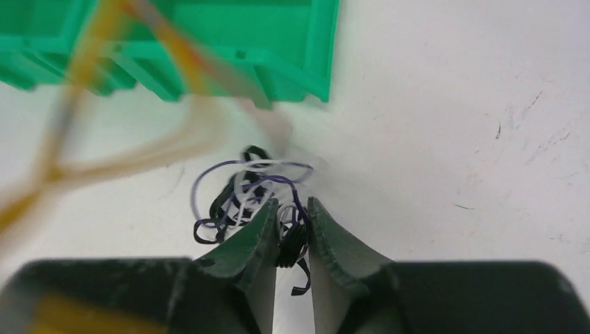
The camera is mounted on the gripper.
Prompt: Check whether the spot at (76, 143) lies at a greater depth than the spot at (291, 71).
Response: Yes

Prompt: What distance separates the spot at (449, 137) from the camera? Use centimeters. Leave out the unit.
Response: 24.1

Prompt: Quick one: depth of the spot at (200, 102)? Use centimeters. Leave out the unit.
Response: 27.5

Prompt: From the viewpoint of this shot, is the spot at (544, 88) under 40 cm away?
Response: Yes

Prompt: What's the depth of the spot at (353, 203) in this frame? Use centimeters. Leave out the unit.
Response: 23.7

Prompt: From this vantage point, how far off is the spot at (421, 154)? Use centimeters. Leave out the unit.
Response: 24.0

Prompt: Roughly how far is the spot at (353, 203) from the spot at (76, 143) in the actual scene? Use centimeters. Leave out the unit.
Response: 26.0

